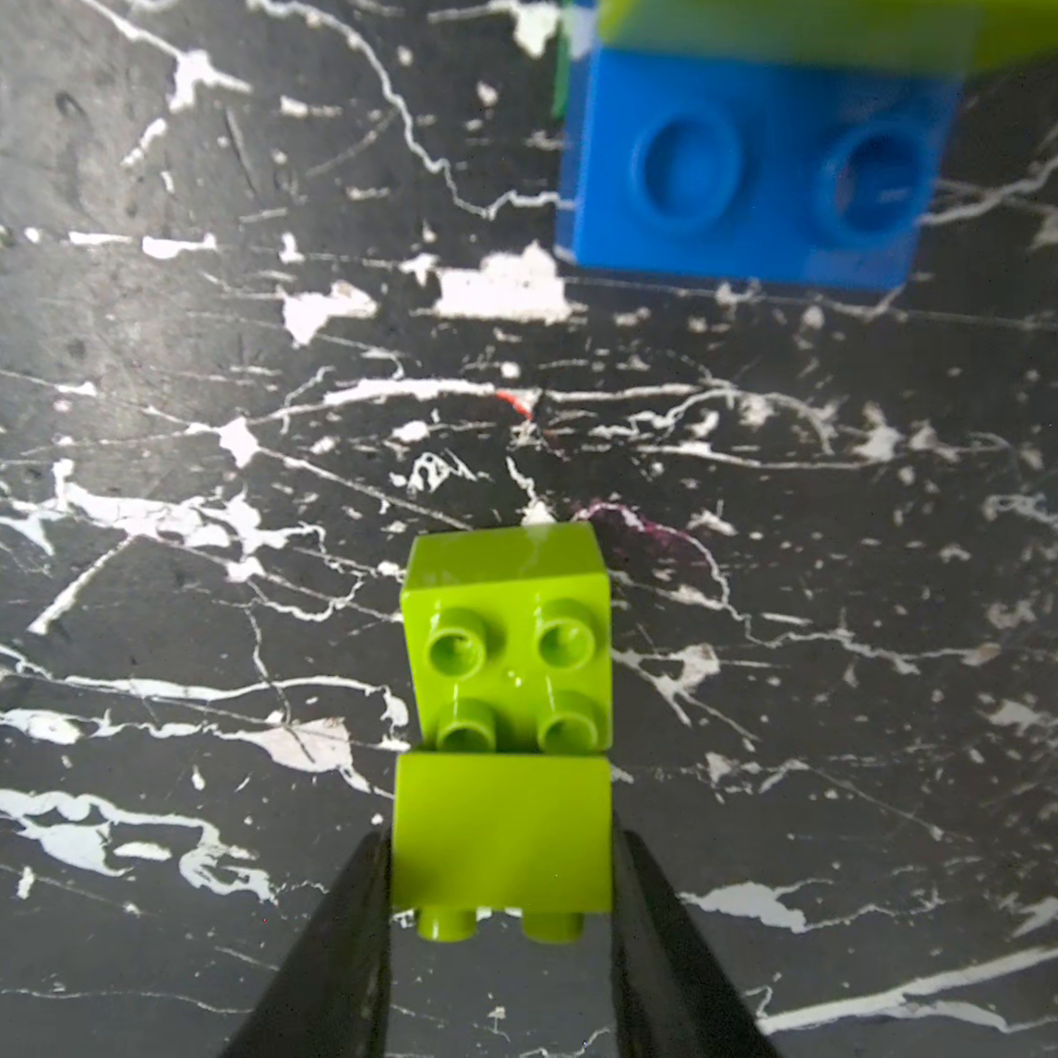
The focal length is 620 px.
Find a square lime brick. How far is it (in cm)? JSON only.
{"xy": [500, 821], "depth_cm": 8.4}
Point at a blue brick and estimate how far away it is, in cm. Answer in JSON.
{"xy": [759, 171], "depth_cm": 5.4}
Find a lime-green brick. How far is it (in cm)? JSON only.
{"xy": [506, 594], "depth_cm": 8.8}
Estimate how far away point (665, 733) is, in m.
0.129
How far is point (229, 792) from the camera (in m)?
0.134
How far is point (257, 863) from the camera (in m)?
0.142
